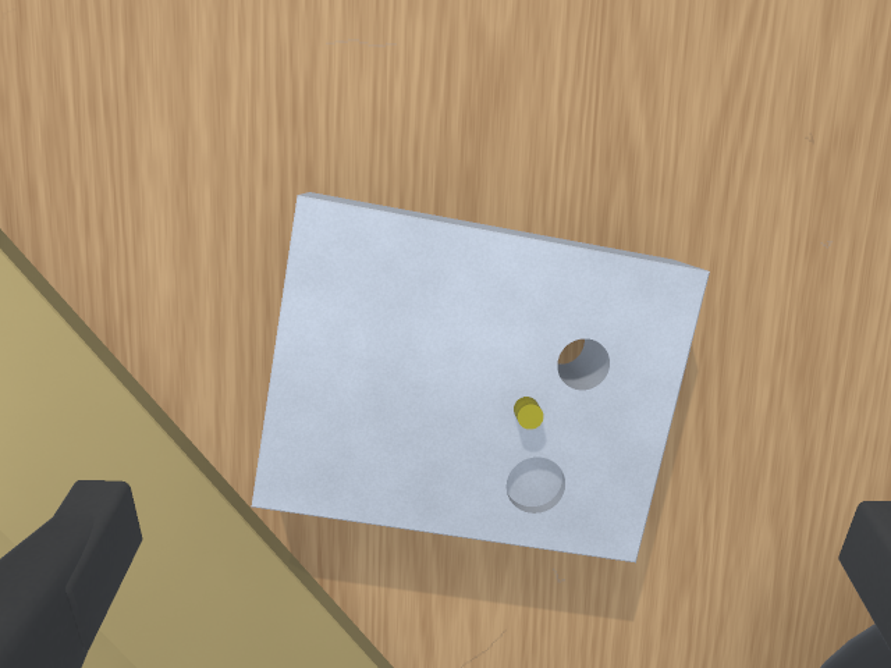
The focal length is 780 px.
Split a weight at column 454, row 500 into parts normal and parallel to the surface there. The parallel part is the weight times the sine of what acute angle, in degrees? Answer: 0°
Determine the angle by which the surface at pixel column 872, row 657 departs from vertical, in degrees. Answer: 17°
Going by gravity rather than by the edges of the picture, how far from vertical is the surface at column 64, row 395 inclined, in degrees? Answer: 90°
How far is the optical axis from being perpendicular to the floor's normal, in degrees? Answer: 78°
